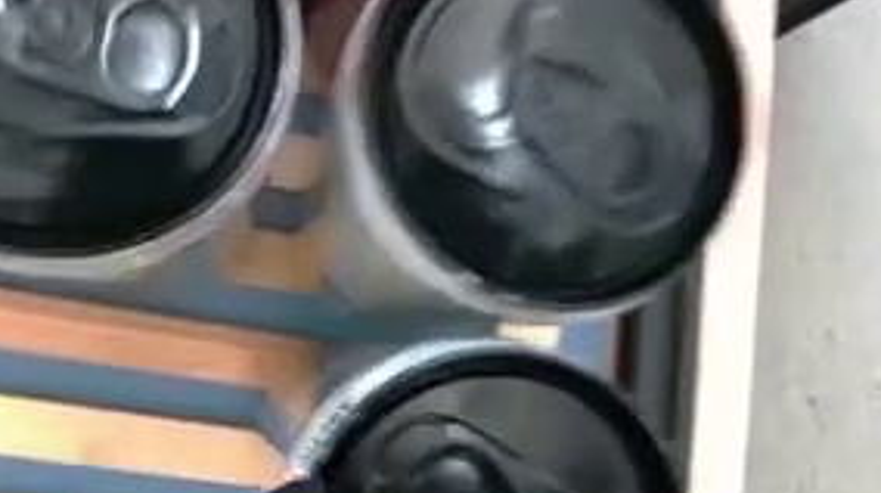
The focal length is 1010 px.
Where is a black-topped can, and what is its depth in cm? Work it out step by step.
Pixel: (538, 79)
Endpoints: (337, 105), (743, 117)
Apparent size = √((743 - 337)² + (117 - 105)²) = 406 px
True size ≈ 5.4 cm
Depth = focal length × true size / apparent size = 1010 × 5.4 / 406 = 13.4 cm
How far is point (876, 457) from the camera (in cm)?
114.4
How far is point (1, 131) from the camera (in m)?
0.112
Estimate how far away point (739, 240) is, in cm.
29.9
